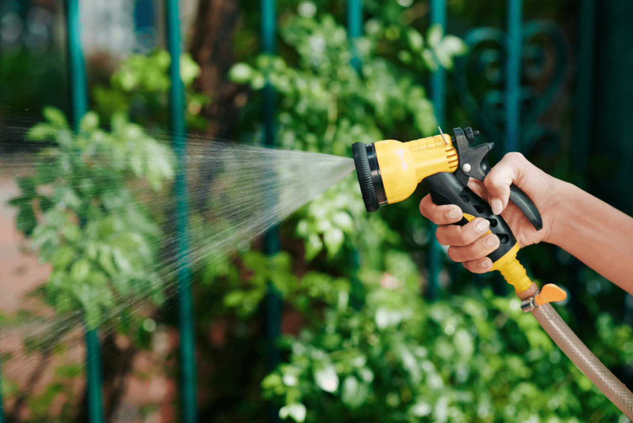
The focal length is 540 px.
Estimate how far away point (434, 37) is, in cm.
57.6
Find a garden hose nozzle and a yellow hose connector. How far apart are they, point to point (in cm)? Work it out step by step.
Garden hose nozzle: at (443, 185), depth ≈ 43.1 cm
Yellow hose connector: at (512, 270), depth ≈ 44.2 cm
Gap across the image ≈ 9.2 cm
Depth gap = 44.2 - 43.1 = 1.1 cm
Straight-line distance = √(gap across the image² + depth gap²) = √(9.2² + 1.1²) = 9.3 cm
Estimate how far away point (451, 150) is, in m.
0.429
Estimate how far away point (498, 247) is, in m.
0.435
